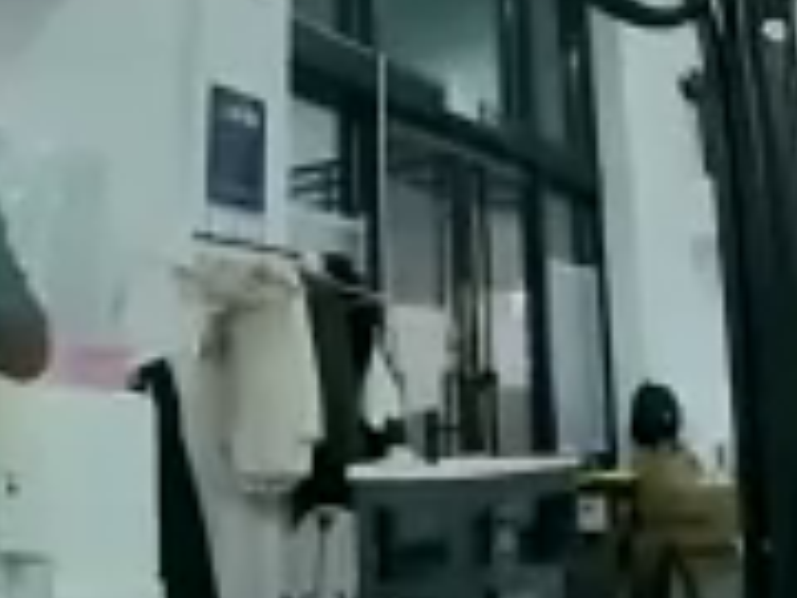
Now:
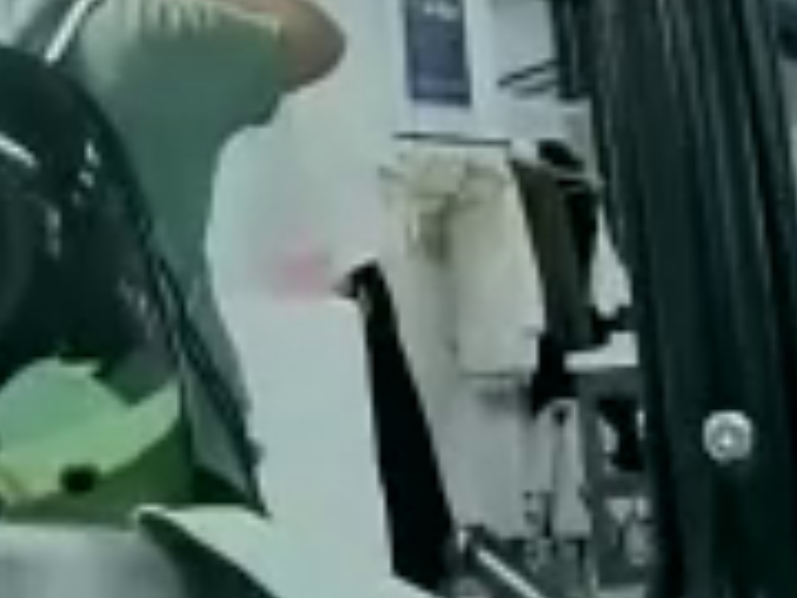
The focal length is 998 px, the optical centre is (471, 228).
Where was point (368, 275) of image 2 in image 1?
[158, 371]
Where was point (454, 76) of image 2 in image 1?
[250, 182]
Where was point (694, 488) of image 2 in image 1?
[791, 581]
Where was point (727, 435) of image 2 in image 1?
out of view
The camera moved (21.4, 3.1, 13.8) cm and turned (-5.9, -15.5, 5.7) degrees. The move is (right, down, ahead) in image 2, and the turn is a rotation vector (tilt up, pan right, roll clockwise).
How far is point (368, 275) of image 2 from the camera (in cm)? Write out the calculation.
Match in image 1: (158, 371)
Lens distortion: too large to triangulate
Depth: about 301.4 cm
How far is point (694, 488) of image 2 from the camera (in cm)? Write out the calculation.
Match in image 1: (791, 581)
Lens distortion: too large to triangulate
Depth: about 25.2 cm
